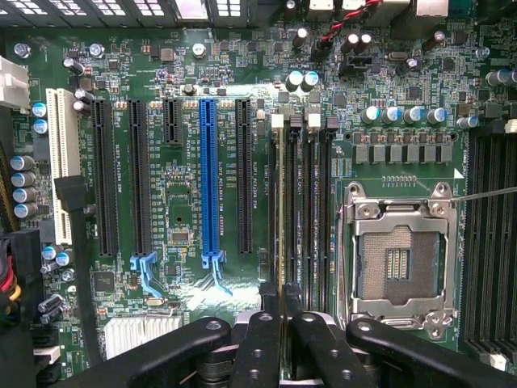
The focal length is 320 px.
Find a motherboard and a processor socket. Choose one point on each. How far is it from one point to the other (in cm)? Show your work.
Motherboard: pixel (245, 158), depth ≈ 18.9 cm
Processor socket: pixel (397, 270), depth ≈ 20.0 cm
Difference across the image ≈ 11.9 cm
Depth difference = 20.0 - 18.9 = 1.1 cm
Total distance = sqrt(difference across the image^2 + depth difference^2) = sqrt(11.9^2 + 1.1^2) = 12.0 cm
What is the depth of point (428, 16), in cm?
16.2
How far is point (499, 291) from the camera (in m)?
0.20
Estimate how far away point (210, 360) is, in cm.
9.3
